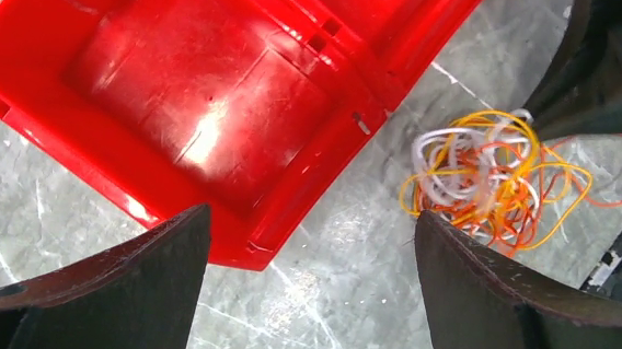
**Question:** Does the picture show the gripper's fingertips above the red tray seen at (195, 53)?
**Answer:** No.

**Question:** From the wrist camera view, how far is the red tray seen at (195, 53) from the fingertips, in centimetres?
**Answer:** About 16.4 centimetres from the red tray seen at (195, 53).

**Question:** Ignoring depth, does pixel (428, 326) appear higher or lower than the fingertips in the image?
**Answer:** In the image, pixel (428, 326) appears lower than the fingertips.

